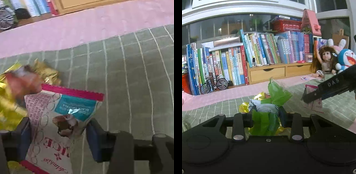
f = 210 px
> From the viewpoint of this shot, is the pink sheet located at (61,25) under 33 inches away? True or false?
True.
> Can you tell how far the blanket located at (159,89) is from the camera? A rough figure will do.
It's roughly 10 inches from the lens.
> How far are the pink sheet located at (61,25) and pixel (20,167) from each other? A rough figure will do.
The distance is about 13 inches.
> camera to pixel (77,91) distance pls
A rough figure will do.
That's 5 inches.
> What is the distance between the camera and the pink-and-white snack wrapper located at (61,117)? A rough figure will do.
That's 5 inches.
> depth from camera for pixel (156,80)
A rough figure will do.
Around 11 inches.
